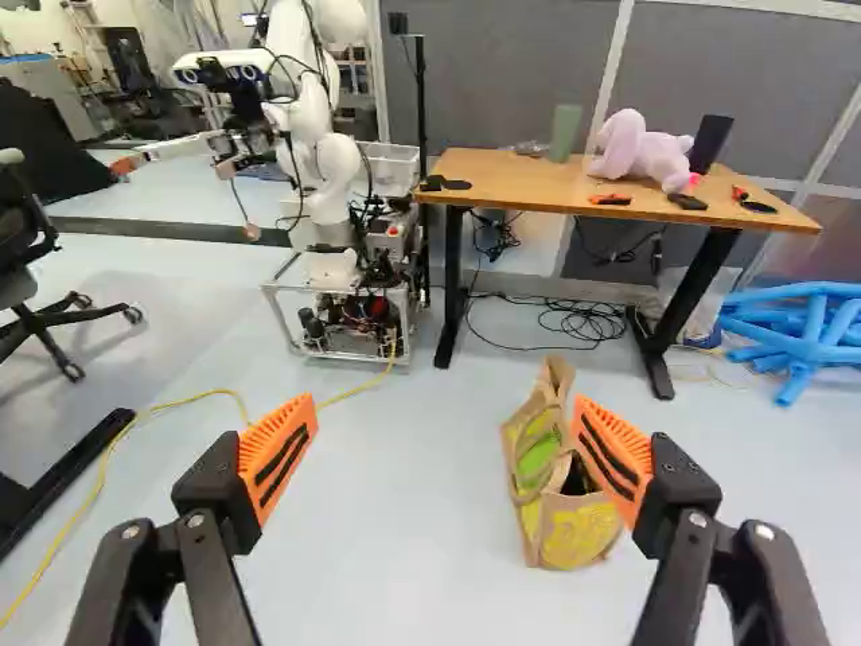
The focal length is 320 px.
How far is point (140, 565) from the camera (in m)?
0.09
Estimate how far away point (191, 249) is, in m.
2.12
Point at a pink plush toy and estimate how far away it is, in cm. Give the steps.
Pixel: (635, 154)
Edges: (597, 138), (688, 160)
Size in the image = √((688 − 597)² + (160 − 138)²) = 94 px
True size ≈ 25.9 cm
Distance from the camera = focal length × true size ÷ size in the image = 320 × 25.9 ÷ 94 = 88.2 cm
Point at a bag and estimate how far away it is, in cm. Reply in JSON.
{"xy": [569, 524], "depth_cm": 68.5}
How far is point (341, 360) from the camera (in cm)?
137.6
